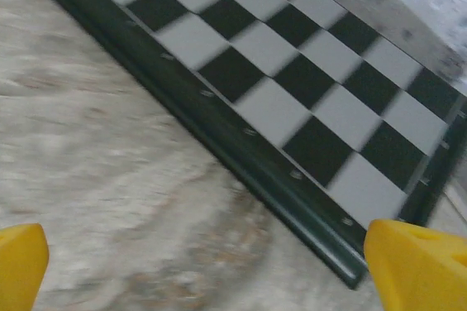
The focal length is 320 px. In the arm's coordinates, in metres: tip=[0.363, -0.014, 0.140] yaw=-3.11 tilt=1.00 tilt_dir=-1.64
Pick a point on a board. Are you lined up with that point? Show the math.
Board: at (269, 66)
Where the gripper would land if it went straight down: (176, 279)
Gap right in the image ≈ 0.062 m
Gap up in the image ≈ 0.140 m
Image right, in the arm's axes = (cos(yaw), sin(yaw)) = (cos(-3.11), sin(-3.11)) = (-1.000, -0.032)
Image up, in the arm's axes = (-sin(yaw), cos(yaw)) = (0.032, -1.000)
Move = gap right × image right + gap up × image up = 0.062 × (-1.000, -0.032) + 0.140 × (0.032, -1.000) = (-0.058, -0.142) m
Goal = tip + move = (0.363, -0.014) + (-0.058, -0.142) = (0.305, -0.156) m
Length of the move = √((-0.058)² + (-0.142)²) = 0.153 m
Lined up (within 0.02 m)? 0.153 ≥ 0.02, so no
